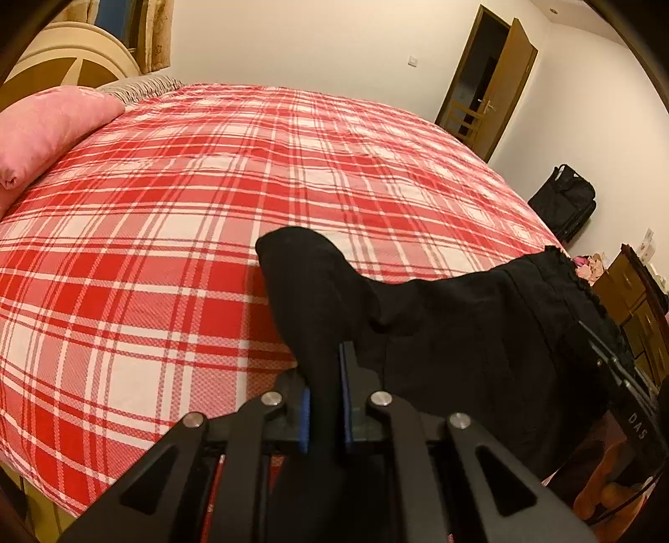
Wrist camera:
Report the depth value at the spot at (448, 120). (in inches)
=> Approx. 74.3in
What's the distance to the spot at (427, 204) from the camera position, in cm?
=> Approx. 39.9cm
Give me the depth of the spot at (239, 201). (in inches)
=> Approx. 11.2in
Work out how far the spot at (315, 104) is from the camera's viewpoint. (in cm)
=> Approx. 77.1cm
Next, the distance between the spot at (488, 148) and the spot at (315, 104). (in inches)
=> Approx. 96.8in
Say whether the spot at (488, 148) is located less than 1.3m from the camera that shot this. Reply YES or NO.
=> NO
